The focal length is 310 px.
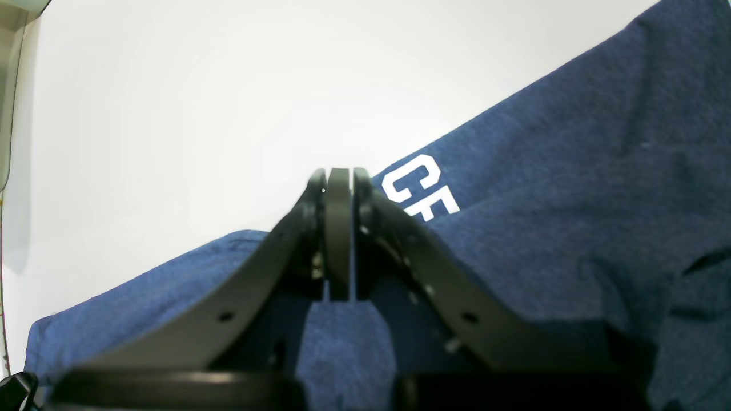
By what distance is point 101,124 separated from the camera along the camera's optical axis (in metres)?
0.366

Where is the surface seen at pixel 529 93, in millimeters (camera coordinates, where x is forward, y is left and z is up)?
(170, -89, 62)

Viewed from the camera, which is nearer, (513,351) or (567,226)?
(513,351)

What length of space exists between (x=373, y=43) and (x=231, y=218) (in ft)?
0.571

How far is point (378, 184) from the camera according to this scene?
8.02 inches

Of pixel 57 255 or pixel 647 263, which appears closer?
pixel 647 263

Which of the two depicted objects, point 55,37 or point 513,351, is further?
point 55,37

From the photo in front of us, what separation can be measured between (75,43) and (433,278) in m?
0.611

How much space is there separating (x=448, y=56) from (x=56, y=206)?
0.484 m

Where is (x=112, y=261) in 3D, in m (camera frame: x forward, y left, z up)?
(0.316, 0.258, -0.057)

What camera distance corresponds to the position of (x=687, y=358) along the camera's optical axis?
127mm

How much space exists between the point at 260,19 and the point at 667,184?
0.305m

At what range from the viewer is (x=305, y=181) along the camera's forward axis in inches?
9.03

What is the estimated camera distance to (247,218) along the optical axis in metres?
0.247

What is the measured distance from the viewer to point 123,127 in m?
0.344

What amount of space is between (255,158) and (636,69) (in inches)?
9.60

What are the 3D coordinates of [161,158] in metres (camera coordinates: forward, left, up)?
(0.306, 0.200, 0.046)

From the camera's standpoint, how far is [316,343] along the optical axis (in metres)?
0.195

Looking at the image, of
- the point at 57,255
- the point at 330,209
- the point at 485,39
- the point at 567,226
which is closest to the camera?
the point at 330,209

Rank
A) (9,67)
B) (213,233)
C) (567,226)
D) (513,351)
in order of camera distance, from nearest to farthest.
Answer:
1. (513,351)
2. (567,226)
3. (213,233)
4. (9,67)

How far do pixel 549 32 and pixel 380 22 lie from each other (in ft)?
0.360

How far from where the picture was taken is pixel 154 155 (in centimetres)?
31.2

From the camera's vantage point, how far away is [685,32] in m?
0.131
